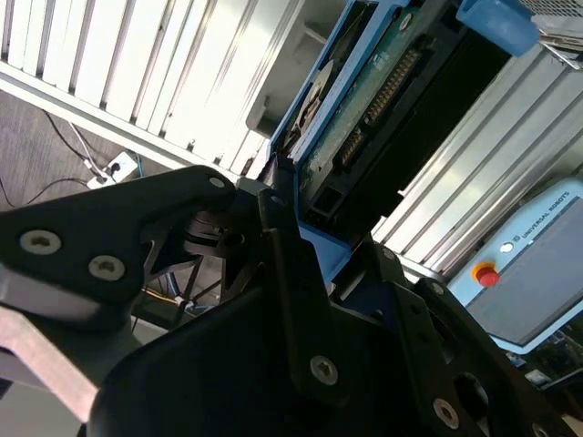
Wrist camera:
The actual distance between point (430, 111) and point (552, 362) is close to 2269 mm.
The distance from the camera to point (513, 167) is 495 mm.
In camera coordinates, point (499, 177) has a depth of 503 mm.
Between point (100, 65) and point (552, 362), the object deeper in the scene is point (552, 362).
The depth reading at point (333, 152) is 125 mm.
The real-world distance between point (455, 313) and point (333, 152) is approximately 64 mm.
